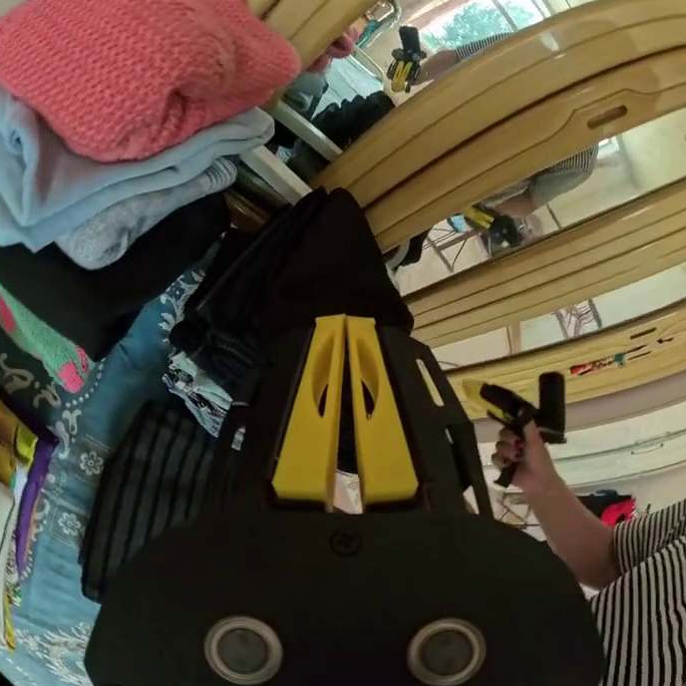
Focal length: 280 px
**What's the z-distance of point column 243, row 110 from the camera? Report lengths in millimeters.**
276 mm

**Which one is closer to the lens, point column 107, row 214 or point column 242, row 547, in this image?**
Point column 242, row 547

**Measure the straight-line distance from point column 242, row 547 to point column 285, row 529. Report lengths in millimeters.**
10 mm

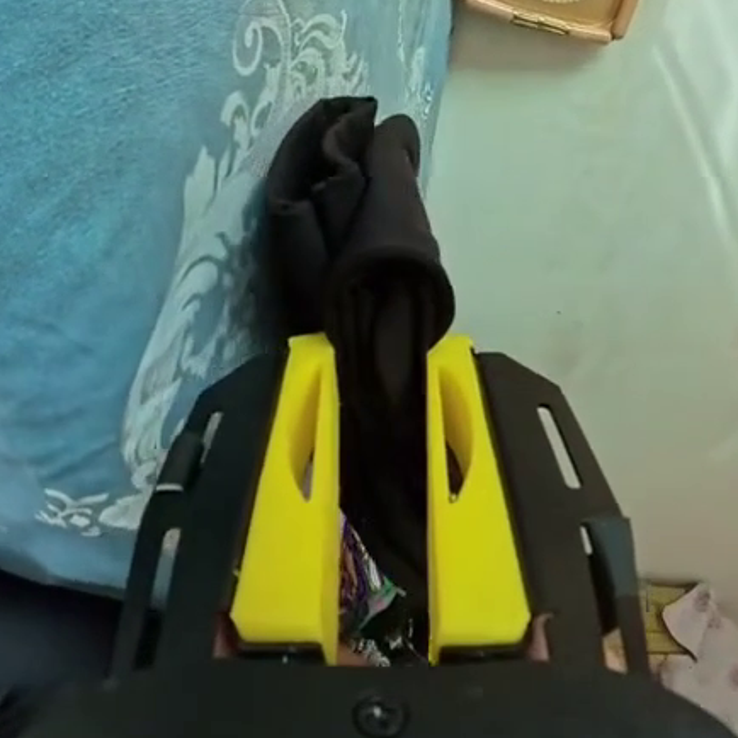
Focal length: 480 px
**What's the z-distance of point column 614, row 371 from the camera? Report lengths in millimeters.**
1756 mm

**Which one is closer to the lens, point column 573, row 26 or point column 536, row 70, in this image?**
Point column 573, row 26

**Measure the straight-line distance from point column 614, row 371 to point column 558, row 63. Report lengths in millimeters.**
1164 mm

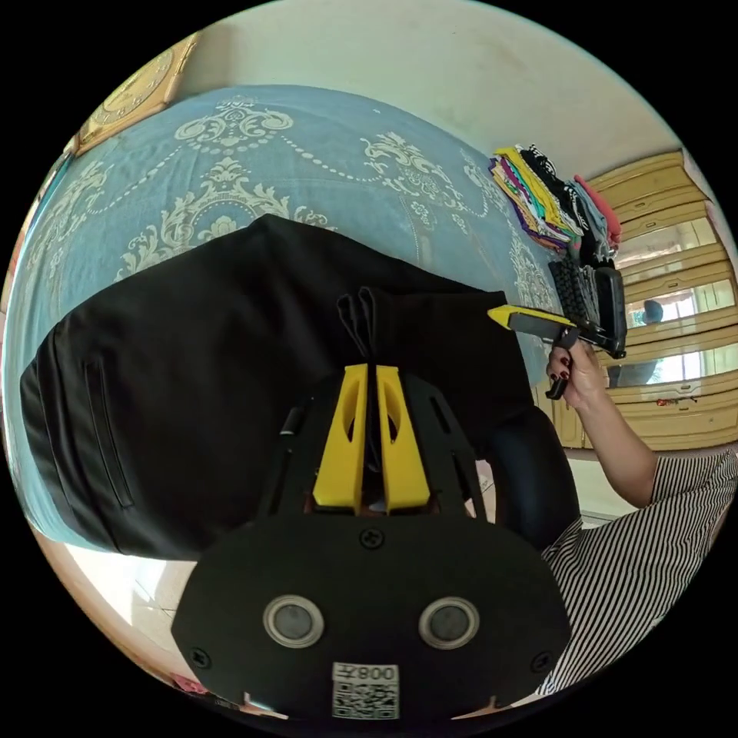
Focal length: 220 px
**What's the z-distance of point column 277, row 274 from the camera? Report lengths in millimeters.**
255 mm

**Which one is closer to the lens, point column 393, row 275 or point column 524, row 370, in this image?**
Point column 393, row 275

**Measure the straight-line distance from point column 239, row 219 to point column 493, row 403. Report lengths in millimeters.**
580 mm

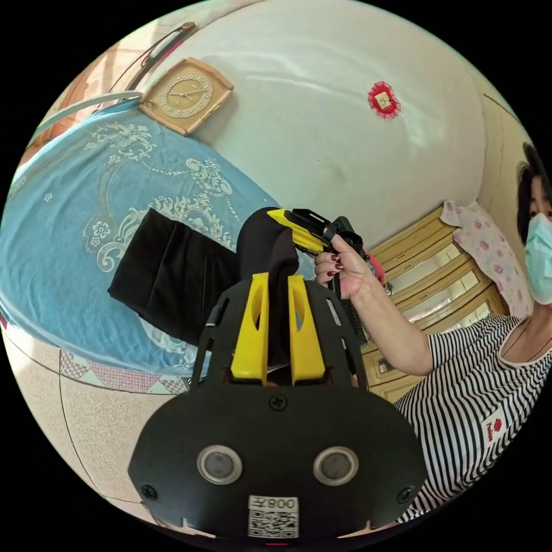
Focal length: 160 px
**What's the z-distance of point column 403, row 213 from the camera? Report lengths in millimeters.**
1747 mm

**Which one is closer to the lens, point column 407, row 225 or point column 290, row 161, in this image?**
Point column 290, row 161

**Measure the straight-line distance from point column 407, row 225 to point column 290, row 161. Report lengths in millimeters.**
2099 mm

